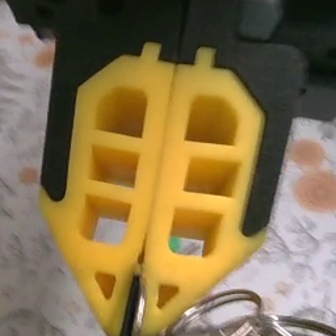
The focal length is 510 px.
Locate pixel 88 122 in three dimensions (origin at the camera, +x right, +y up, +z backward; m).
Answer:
(-0.017, 0.010, -0.109)

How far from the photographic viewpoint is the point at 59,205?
0.110 meters

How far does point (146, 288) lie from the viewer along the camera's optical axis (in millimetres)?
111

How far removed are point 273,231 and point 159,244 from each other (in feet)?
0.966

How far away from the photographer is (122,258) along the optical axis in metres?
0.111

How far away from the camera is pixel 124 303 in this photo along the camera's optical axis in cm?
11.2

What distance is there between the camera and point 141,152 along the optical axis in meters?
0.109

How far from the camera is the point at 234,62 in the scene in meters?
0.109

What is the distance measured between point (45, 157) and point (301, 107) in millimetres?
85

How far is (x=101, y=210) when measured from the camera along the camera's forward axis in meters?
0.116

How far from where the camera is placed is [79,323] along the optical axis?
1.175 ft

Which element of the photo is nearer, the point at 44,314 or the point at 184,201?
the point at 184,201

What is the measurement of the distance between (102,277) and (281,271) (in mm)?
277

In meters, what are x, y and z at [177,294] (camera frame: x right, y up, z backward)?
(0.002, -0.028, -0.111)

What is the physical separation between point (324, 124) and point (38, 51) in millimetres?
324

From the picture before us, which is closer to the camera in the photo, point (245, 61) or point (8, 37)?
point (245, 61)

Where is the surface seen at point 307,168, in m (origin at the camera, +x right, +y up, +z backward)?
(0.111, -0.001, -0.427)

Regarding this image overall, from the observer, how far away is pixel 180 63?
109 millimetres

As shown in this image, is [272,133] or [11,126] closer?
[272,133]

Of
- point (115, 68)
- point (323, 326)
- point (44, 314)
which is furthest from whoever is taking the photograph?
point (44, 314)

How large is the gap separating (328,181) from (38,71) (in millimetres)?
325

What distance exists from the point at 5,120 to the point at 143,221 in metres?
0.438

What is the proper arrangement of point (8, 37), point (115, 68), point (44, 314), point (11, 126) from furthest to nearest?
point (8, 37) → point (11, 126) → point (44, 314) → point (115, 68)
